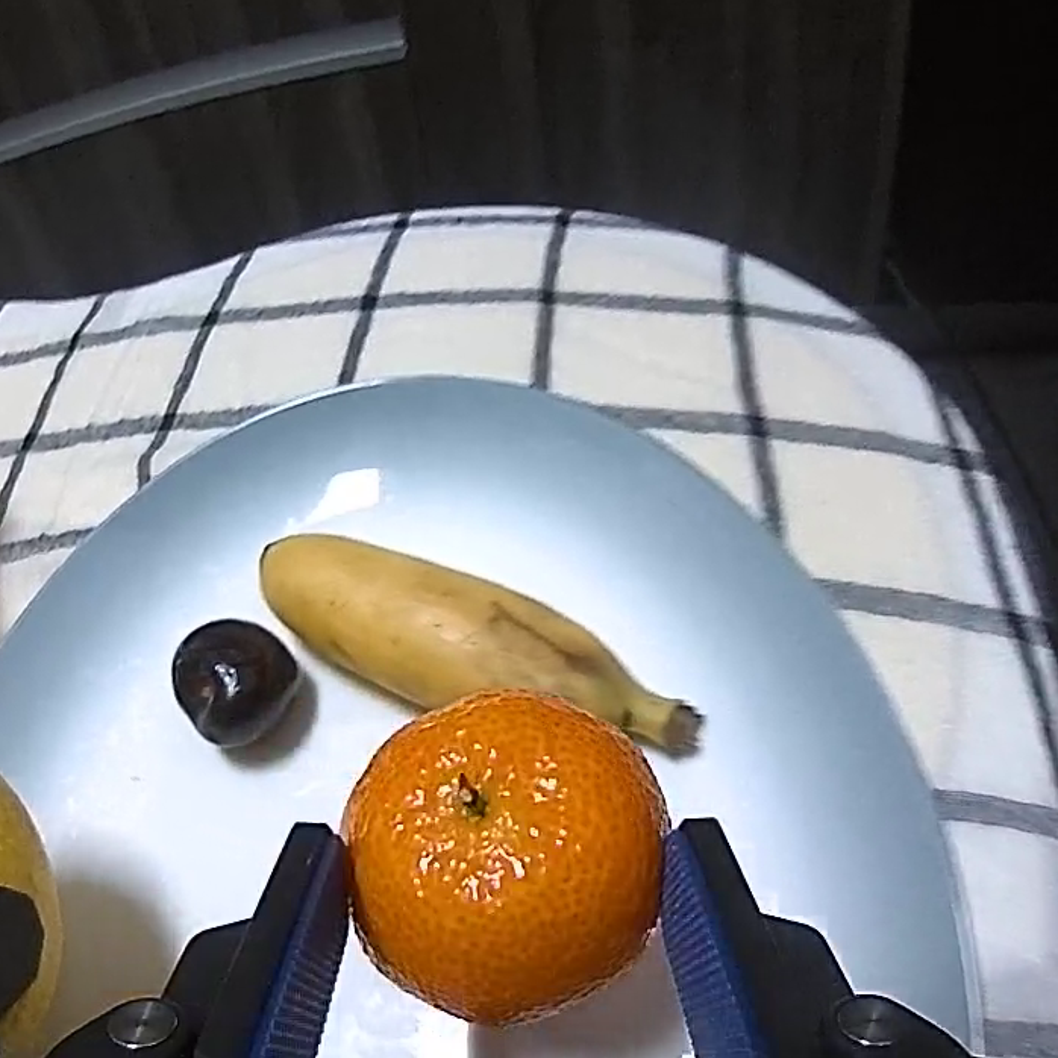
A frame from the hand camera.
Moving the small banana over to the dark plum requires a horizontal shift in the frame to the left.
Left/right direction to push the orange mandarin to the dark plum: left.
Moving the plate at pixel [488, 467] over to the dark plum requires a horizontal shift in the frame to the left.
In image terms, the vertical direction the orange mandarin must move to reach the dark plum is up.
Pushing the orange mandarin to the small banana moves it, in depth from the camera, farther
